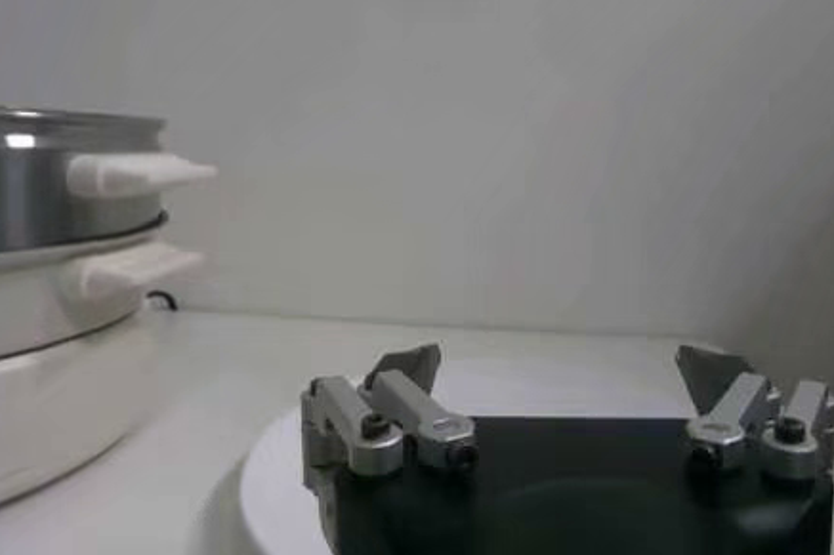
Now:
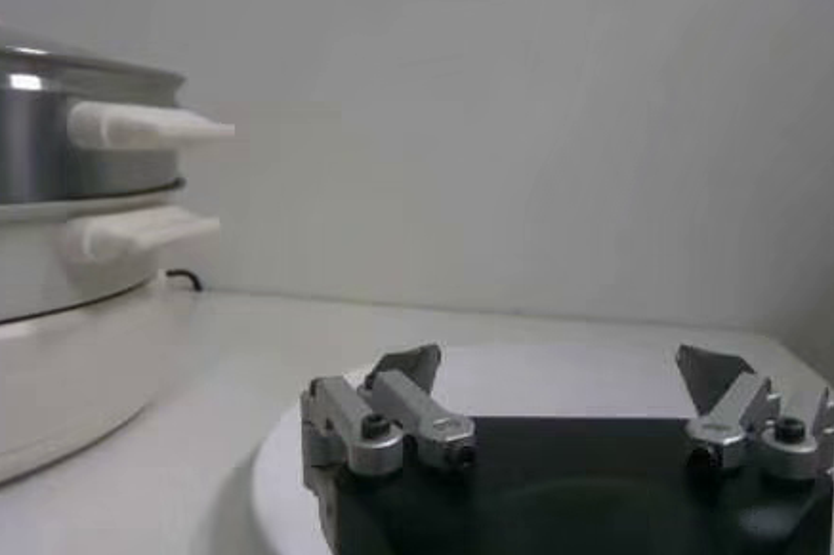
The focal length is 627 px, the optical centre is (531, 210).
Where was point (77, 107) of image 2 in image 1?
[74, 161]
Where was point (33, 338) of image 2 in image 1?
[33, 370]
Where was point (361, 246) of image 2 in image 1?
[330, 265]
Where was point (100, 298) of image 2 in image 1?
[93, 329]
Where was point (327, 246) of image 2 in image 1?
[296, 266]
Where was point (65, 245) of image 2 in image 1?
[64, 285]
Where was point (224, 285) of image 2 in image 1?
[199, 303]
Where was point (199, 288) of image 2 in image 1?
[174, 308]
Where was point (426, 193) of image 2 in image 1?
[391, 214]
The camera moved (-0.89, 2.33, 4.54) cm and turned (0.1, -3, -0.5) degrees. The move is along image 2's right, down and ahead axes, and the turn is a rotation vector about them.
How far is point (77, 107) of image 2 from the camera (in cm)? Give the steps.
Same point in image 1: (74, 161)
Lens distortion: small
Corrected for the turn = (74, 161) rotated by (-0.1, 3, 0.5) degrees = (123, 160)
Parallax in y = 160 - 107 = 53 px
Pixels from centre = 160 - 210 = -50 px
Depth = (focal length * move down - pixels from centre * move ahead) / parallax = (627 * 2.33 - (-50) * 4.54) / 53 = (1460.91 - (-227)) / 53 = 1687.91 / 53 = 31.8 cm
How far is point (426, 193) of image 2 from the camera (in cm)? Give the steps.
Same point in image 1: (391, 214)
Lens distortion: small
Corrected for the turn = (391, 214) rotated by (-0.1, 3, 0.5) degrees = (425, 214)
Parallax in y = 214 - 193 = 21 px
Pixels from centre = 214 - 210 = 4 px
Depth = (focal length * move down - pixels from centre * move ahead) / parallax = (627 * 2.33 - 4 * 4.54) / 21 = (1460.91 - 18.16) / 21 = 1442.75 / 21 = 68.7 cm
